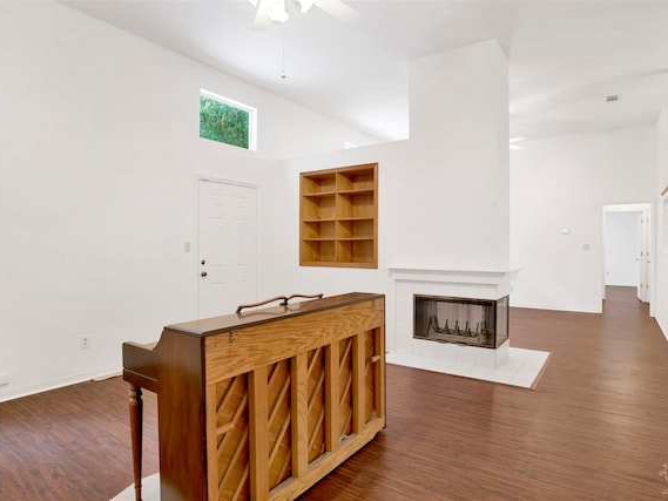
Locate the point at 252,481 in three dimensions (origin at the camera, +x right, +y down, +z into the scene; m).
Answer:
(-0.36, 1.03, 1.79)

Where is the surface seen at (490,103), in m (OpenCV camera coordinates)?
(1.70, -1.60, 4.28)

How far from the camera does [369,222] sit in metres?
5.59

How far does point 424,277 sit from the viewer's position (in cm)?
454

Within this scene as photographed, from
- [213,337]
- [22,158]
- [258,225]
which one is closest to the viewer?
[213,337]

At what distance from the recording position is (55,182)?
12.5 feet

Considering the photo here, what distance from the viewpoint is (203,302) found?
16.7 feet

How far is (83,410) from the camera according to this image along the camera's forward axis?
3.22 meters

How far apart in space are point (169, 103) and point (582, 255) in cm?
736

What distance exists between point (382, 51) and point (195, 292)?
3.68 m

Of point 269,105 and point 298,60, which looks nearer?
point 298,60

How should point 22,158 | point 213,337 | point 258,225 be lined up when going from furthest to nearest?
point 258,225 → point 22,158 → point 213,337

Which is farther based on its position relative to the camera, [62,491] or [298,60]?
[298,60]

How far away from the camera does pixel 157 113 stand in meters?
4.62

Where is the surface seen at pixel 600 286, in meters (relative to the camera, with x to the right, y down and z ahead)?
(4.95, 0.68, 7.22)

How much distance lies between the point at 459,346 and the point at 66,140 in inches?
176

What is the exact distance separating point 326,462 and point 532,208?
289 inches

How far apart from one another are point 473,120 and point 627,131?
4725mm

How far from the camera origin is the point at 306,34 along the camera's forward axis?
439cm

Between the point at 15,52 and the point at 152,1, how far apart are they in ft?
4.09

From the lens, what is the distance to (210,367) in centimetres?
158

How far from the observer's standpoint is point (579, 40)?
4.31 metres

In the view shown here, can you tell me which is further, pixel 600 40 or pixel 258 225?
pixel 258 225
